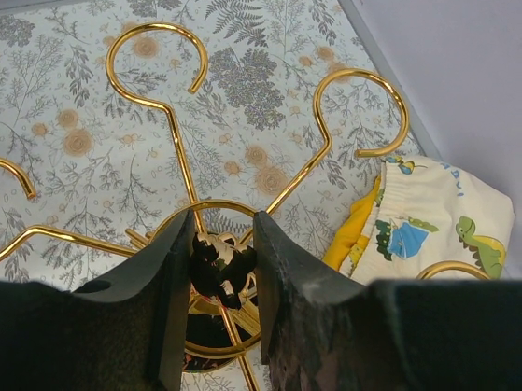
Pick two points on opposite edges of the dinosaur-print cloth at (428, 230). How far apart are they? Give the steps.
Real size ≈ 16.1 cm
Edge pixels: (371, 213), (505, 253)
Size in the image = √((505 − 371)² + (253 − 213)²) = 140 px
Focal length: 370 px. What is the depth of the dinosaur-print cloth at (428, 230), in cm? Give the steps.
Depth = focal length × real size / size in the image = 370 × 16.1 / 140 = 42.6 cm
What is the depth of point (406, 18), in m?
0.546
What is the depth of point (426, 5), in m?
0.504
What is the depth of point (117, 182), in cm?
47.1
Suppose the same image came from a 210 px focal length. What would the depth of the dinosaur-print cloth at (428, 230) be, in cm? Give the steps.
Depth = focal length × real size / size in the image = 210 × 16.1 / 140 = 24.2 cm
